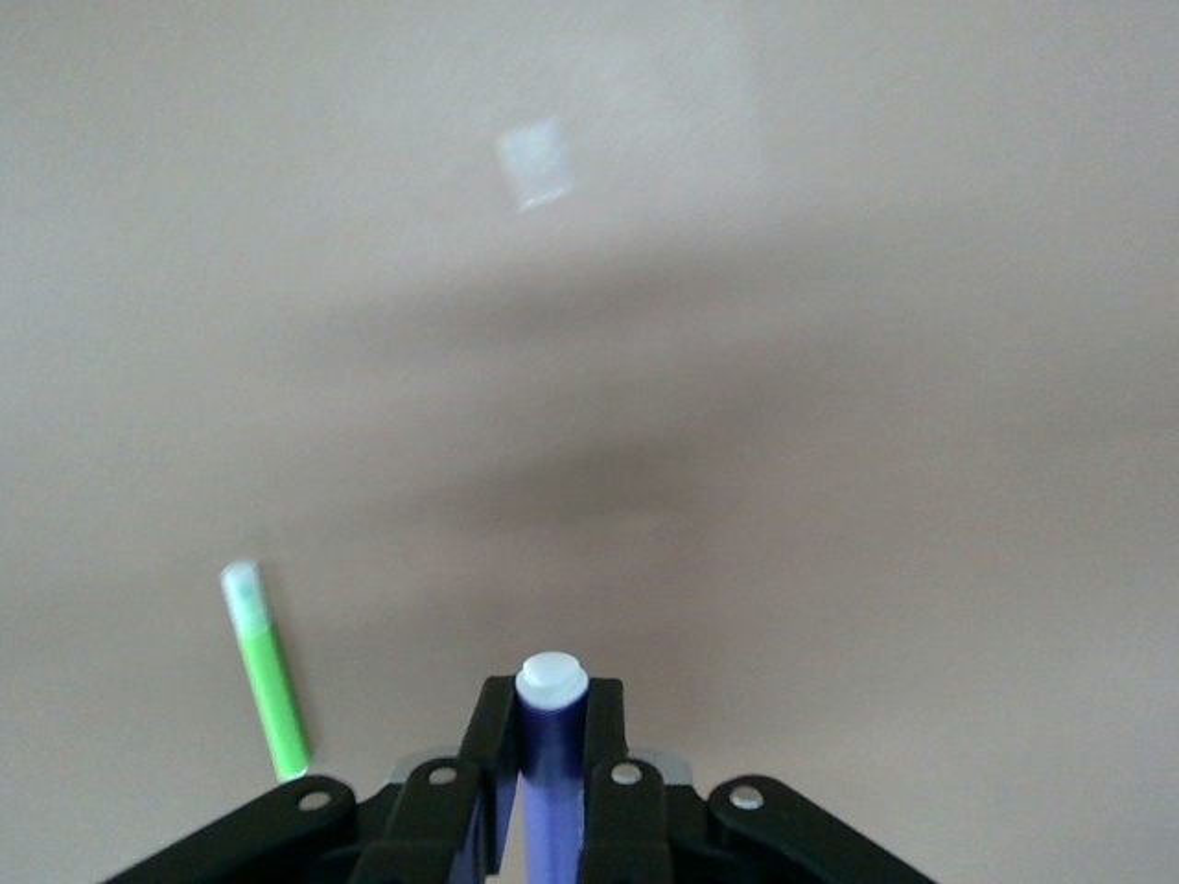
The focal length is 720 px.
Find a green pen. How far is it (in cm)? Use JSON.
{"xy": [244, 590], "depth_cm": 35.8}
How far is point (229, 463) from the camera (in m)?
0.338
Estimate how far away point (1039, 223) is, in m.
0.302
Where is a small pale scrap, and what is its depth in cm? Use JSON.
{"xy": [535, 155], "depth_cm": 29.2}
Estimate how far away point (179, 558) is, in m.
0.355
